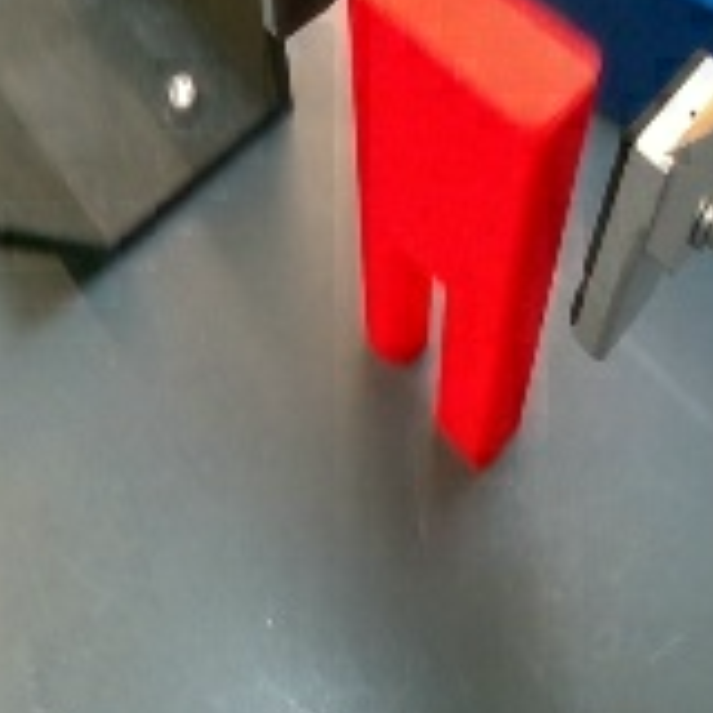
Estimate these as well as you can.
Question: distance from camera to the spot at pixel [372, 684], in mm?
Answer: Looks like 178 mm.

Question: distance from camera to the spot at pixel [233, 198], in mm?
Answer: Looks like 241 mm.

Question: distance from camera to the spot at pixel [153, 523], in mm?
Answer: Looks like 197 mm.

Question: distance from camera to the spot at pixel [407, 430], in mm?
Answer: Looks like 204 mm.

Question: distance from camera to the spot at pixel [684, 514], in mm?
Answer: Looks like 190 mm.

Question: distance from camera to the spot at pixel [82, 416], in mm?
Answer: Looks like 211 mm.

